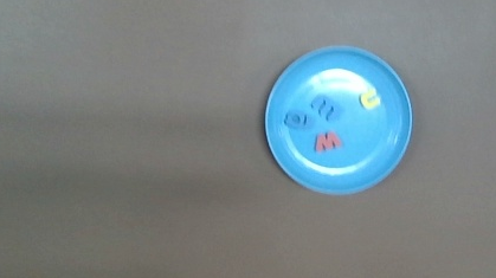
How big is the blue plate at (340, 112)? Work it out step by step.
Actual size ≈ 19.7 cm
Opposite edges: (338, 47), (338, 193)
Apparent size = 193 - 47 = 146 px
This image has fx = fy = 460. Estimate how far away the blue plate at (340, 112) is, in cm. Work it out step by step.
Depth = focal length · actual size / apparent size = 460 · 19.7 / 146 = 62.1 cm
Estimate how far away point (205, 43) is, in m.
0.615
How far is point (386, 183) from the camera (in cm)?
65.2
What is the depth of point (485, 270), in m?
0.677
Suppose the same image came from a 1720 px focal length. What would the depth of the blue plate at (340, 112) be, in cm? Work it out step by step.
Depth = focal length · actual size / apparent size = 1720 · 19.7 / 146 = 232.1 cm
